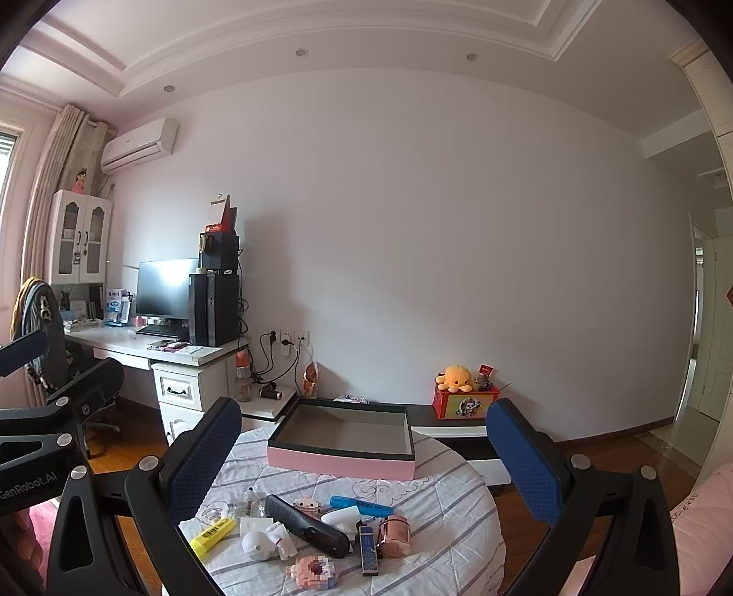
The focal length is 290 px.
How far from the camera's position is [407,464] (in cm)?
47.1

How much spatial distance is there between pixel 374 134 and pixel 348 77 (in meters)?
0.549

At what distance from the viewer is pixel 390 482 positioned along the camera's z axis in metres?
0.463

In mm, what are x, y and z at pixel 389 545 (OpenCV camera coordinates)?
(32, 316, 278)

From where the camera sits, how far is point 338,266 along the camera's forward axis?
1.622 metres

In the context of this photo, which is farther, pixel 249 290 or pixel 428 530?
pixel 249 290

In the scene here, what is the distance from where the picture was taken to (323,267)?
1626mm

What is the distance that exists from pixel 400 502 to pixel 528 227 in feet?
5.540

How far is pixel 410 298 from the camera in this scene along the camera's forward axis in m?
1.608

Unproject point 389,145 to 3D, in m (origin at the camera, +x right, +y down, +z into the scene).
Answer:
(0.142, -0.924, 1.603)

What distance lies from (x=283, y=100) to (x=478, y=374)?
218.2cm

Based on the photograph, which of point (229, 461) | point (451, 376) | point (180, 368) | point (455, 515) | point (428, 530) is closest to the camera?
point (428, 530)

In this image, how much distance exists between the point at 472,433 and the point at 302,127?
6.606ft

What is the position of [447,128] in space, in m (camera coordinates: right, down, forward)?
(0.513, -1.075, 1.584)

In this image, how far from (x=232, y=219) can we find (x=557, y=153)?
2158mm

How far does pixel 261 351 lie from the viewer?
1.632 m

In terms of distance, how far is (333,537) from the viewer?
283mm

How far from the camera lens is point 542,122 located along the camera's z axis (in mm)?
1547

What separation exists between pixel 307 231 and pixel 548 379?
1.746 metres

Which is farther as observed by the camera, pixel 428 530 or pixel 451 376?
pixel 451 376

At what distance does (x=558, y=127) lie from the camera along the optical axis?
1540 mm

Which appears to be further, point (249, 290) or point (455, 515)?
point (249, 290)

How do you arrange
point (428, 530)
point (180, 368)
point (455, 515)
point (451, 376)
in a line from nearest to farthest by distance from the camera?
point (428, 530) → point (455, 515) → point (180, 368) → point (451, 376)
